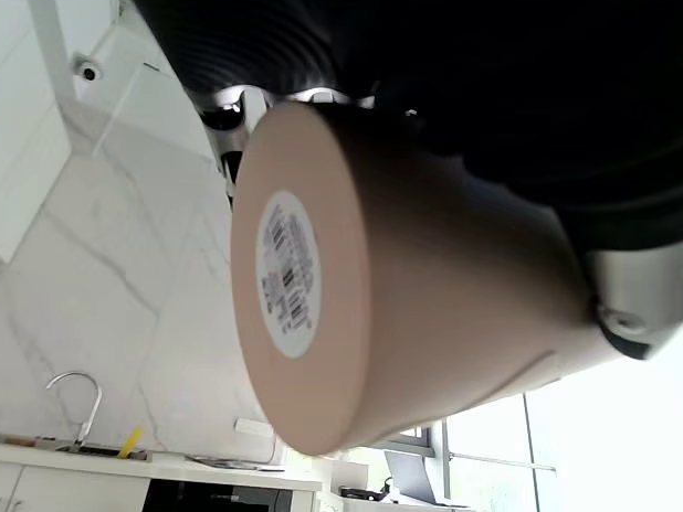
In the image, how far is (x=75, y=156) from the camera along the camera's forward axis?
4.331 feet

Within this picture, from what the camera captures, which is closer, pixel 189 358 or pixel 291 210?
pixel 291 210

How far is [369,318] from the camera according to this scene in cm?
6.3

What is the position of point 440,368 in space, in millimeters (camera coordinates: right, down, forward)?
(20, 23, 69)

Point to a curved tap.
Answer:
(97, 401)

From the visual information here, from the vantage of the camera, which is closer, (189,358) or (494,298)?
(494,298)

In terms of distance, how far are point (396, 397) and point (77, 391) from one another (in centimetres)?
136.4

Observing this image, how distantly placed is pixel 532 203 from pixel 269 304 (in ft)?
0.216

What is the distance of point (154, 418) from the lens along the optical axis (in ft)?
3.741

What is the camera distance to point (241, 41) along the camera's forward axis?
0.240 ft

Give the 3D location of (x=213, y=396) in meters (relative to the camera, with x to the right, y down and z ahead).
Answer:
(-0.468, 0.518, 1.251)

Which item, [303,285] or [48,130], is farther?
[48,130]

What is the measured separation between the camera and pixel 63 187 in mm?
1262

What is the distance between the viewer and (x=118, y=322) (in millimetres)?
1186

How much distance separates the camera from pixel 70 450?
1014 millimetres

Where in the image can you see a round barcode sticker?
(289,275)

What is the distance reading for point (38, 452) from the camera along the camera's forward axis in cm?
90.9

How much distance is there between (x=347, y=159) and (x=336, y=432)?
2.13 inches

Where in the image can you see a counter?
(150,464)

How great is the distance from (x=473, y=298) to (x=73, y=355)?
1.381m
